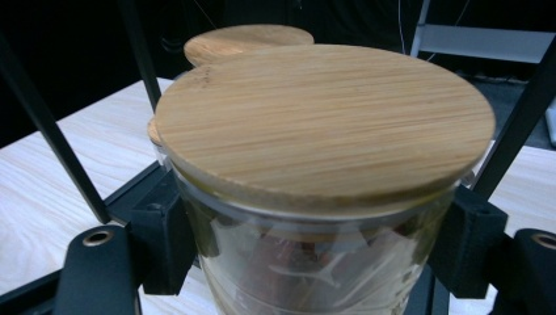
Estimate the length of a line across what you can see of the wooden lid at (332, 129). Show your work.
Physical size ≈ 6.3 cm
Edge pixels: (159, 129), (492, 129)
Apparent size = 492 − 159 = 333 px
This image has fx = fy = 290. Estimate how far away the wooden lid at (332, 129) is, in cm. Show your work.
Depth = focal length × physical size / apparent size = 290 × 6.3 / 333 = 5.5 cm
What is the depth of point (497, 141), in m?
0.156
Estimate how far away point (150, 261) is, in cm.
6.8
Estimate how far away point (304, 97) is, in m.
0.064
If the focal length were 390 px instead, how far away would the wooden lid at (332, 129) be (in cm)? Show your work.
Depth = focal length × physical size / apparent size = 390 × 6.3 / 333 = 7.4 cm
